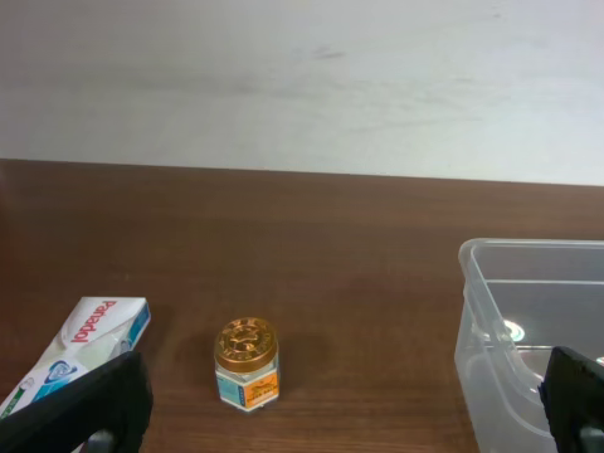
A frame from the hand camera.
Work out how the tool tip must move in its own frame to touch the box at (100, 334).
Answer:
Move the gripper 17.6 cm to the left, 11.9 cm down and 15.0 cm forward.
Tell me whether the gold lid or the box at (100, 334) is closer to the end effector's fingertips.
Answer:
That would be the gold lid.
